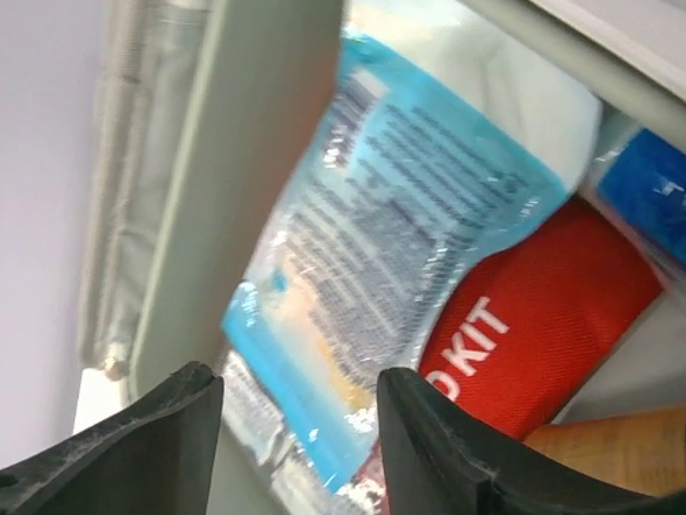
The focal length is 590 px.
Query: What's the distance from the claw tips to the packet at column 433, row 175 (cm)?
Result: 7.0 cm
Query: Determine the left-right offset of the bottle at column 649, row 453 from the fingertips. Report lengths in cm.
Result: right: 8.5 cm
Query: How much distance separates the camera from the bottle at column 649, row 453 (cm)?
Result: 13.9 cm
